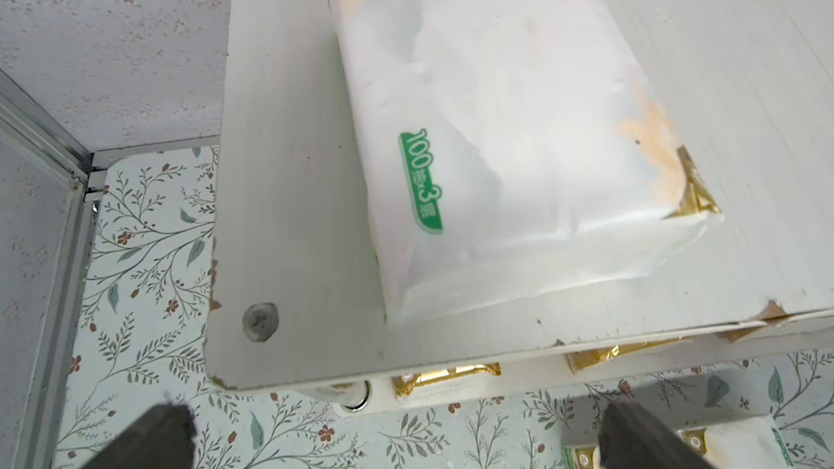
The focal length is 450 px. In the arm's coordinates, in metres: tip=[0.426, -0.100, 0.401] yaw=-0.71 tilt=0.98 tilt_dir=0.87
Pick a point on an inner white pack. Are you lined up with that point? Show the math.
Inner white pack: pixel (527, 167)
Spot straight below the gripper: (414, 440)
Offset right in the picture ~ 0.033 m
Offset up in the picture ~ 0.057 m
Picture right, in the arm's axes = (cos(yaw), sin(yaw)) = (cos(-0.71), sin(-0.71)) = (0.758, -0.652)
Picture up, in the arm's axes = (-sin(yaw), cos(yaw)) = (0.652, 0.758)
Move = offset right * picture right + offset up * picture up = 0.033 * (0.758, -0.652) + 0.057 * (0.652, 0.758) = (0.062, 0.022) m
New position = tip + move = (0.426, -0.100) + (0.062, 0.022) = (0.488, -0.078) m
Length of the move = sqrt(0.062**2 + 0.022**2) = 0.066 m
Lined up (within 0.02 m)? 0.066 >= 0.02, so no
